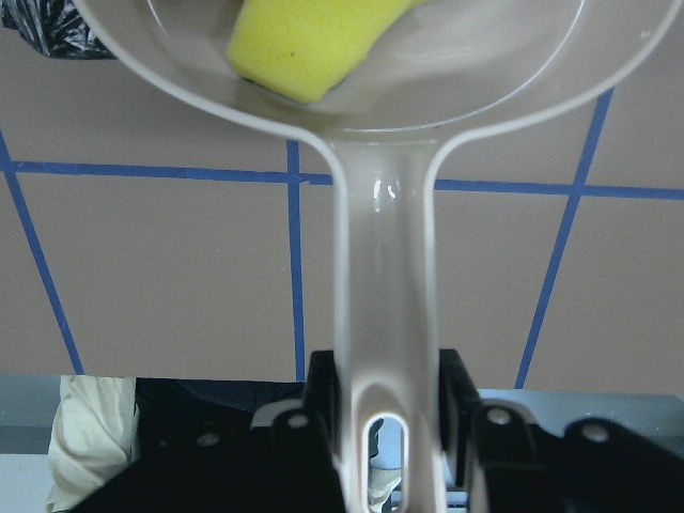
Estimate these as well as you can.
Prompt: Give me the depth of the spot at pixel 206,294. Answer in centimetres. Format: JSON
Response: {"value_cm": 47.2}

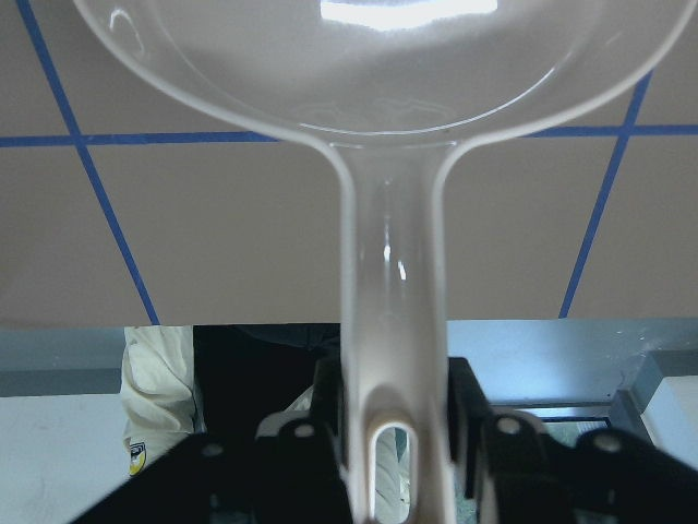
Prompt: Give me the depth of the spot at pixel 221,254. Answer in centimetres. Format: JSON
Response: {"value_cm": 52.0}

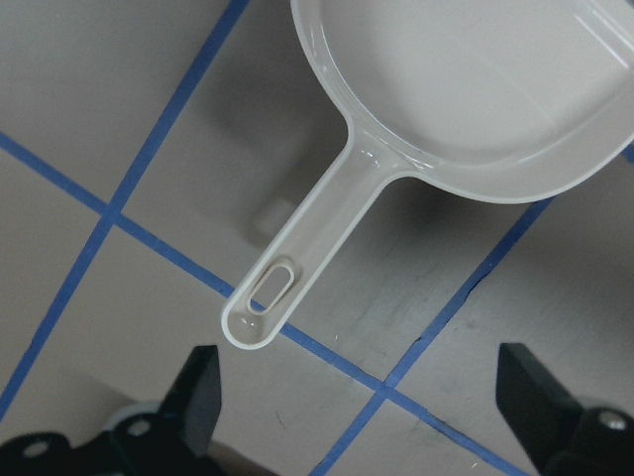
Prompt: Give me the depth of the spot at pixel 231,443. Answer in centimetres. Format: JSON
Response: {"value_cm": 36.6}

